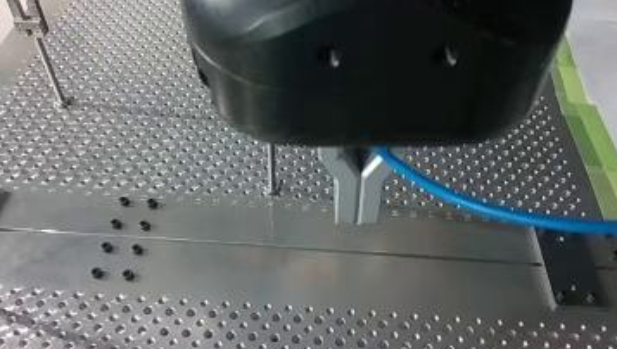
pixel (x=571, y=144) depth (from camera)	668 mm
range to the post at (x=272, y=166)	570 mm
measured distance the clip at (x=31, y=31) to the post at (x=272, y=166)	313 mm
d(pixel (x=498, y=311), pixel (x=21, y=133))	578 mm
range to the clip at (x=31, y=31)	600 mm
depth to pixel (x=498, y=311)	506 mm
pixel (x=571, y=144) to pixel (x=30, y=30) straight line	661 mm
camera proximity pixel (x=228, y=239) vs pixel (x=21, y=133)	pixel (x=228, y=239)
